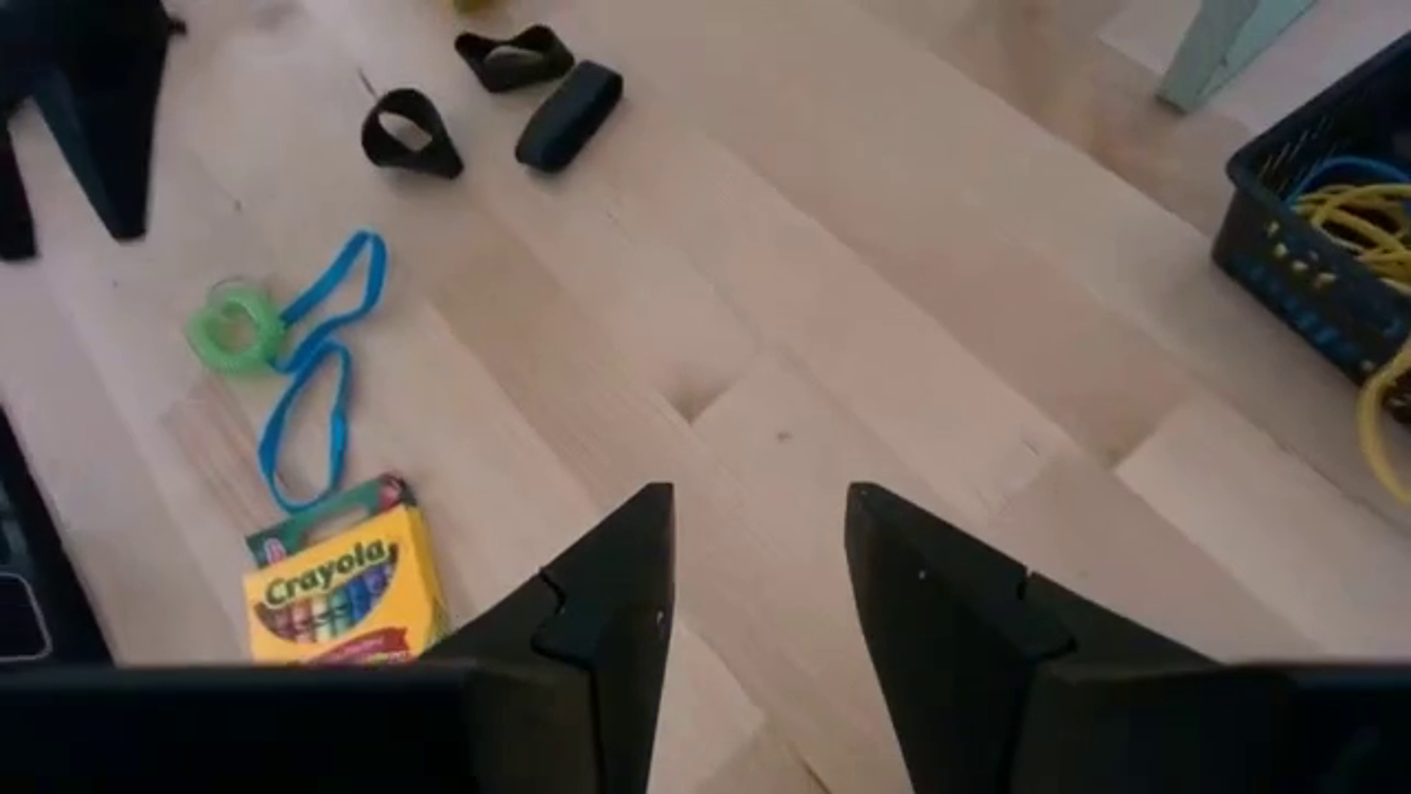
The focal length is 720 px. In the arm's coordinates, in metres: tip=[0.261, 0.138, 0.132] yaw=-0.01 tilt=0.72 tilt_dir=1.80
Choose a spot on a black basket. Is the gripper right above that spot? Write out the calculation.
Black basket: at (1290, 265)
Spot straight below the gripper: (822, 585)
Error right in the image ≈ 0.151 m
Error up in the image ≈ 0.094 m
Image right, in the arm's axes = (cos(yaw), sin(yaw)) = (cos(-0.01), sin(-0.01)) = (1.000, -0.010)
Image up, in the arm's axes = (-sin(yaw), cos(yaw)) = (0.010, 1.000)
Move = error right * image right + error up * image up = 0.151 * (1.000, -0.010) + 0.094 * (0.010, 1.000) = (0.152, 0.092) m
Target = tip + move = (0.261, 0.138) + (0.152, 0.092) = (0.413, 0.230) m
Length of the move = sqrt(0.152^2 + 0.092^2) = 0.178 m
Lined up (within 0.02 m)? 0.178 >= 0.02, so no
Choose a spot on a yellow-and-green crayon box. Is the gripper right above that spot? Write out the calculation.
Yellow-and-green crayon box: at (345, 598)
Spot straight below the gripper: (822, 585)
Error right in the image ≈ -0.176 m
Error up in the image ≈ -0.004 m
Image right, in the arm's axes = (cos(yaw), sin(yaw)) = (cos(-0.01), sin(-0.01)) = (1.000, -0.010)
Image up, in the arm's axes = (-sin(yaw), cos(yaw)) = (0.010, 1.000)
Move = error right * image right + error up * image up = -0.176 * (1.000, -0.010) + (-0.004) * (0.010, 1.000) = (-0.176, -0.002) m
Target = tip + move = (0.261, 0.138) + (-0.176, -0.002) = (0.085, 0.136) m
Length of the move = sqrt((-0.176)^2 + (-0.002)^2) = 0.176 m
Lined up (within 0.02 m)? 0.176 >= 0.02, so no
